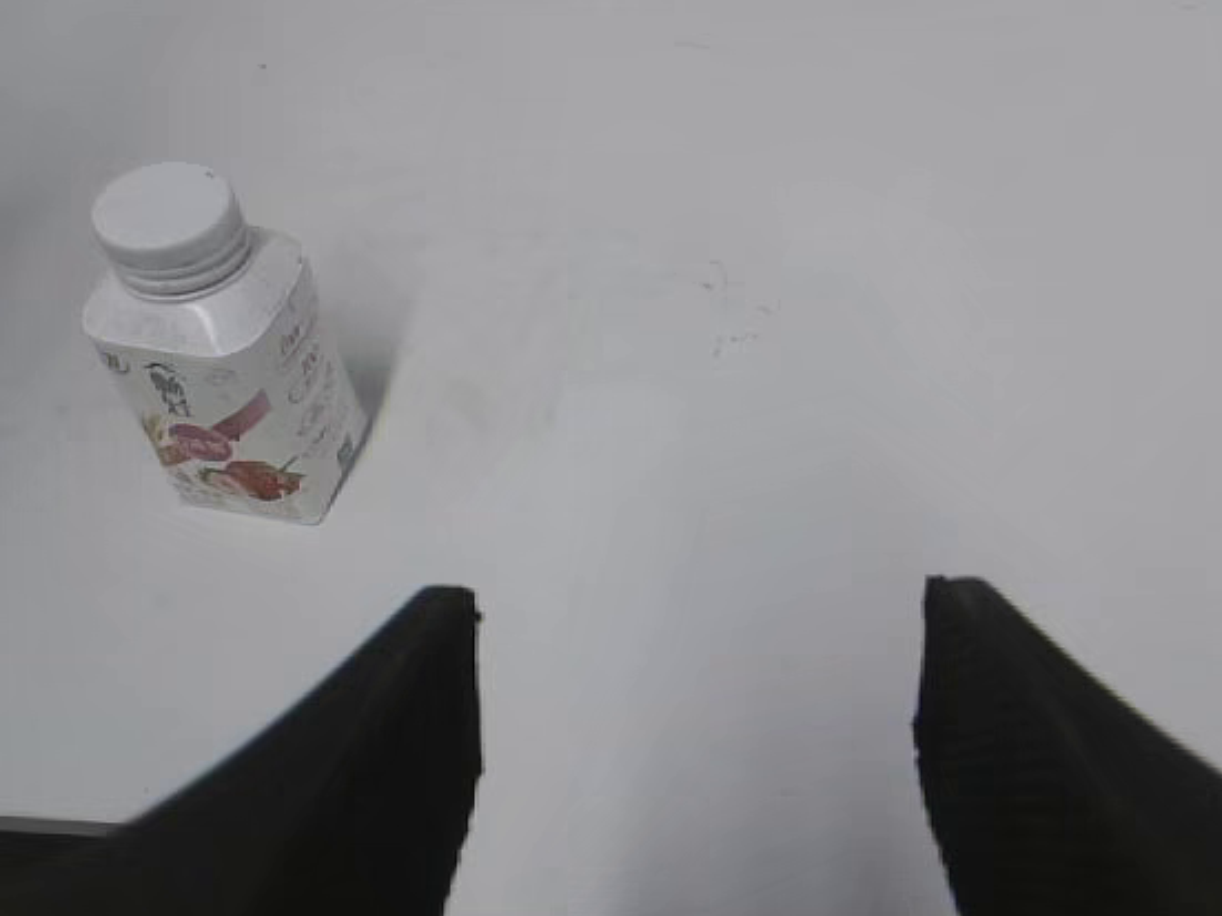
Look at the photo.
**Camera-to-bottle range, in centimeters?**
30.6 cm

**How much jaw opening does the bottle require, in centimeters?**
6.3 cm

